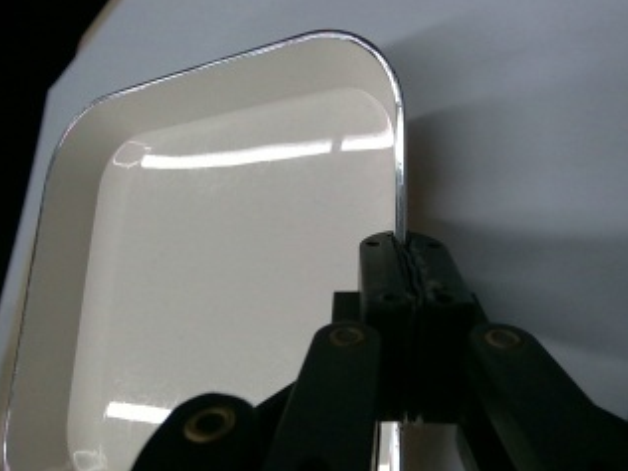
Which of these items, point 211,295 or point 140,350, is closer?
point 211,295

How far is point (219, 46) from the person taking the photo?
0.266 meters

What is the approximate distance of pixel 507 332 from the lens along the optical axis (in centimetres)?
6.7

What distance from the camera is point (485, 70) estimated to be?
0.396 feet

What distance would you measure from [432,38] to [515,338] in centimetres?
10.9

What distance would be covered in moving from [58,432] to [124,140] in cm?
16.4

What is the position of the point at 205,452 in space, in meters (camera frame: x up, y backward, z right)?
(-0.025, -0.052, -0.013)

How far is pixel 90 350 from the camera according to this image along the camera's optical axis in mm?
251

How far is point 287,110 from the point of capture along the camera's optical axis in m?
0.200

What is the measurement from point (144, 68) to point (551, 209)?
0.368 m

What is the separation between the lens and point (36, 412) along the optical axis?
234mm

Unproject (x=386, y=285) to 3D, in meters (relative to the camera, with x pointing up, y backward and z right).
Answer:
(-0.009, -0.081, 0.014)

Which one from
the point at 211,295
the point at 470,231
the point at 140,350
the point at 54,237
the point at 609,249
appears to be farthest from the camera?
the point at 54,237

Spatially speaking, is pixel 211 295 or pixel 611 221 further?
pixel 211 295

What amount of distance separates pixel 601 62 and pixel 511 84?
0.073 feet

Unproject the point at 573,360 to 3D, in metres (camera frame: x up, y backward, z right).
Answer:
(-0.028, -0.091, 0.058)

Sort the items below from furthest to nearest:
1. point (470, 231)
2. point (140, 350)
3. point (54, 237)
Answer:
point (54, 237)
point (140, 350)
point (470, 231)

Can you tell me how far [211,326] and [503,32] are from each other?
0.165 meters

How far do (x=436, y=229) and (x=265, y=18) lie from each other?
0.172m

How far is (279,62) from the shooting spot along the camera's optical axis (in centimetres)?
17.9

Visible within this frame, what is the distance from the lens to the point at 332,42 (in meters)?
0.157

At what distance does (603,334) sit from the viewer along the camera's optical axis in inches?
3.45

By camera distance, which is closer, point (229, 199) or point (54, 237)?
point (229, 199)
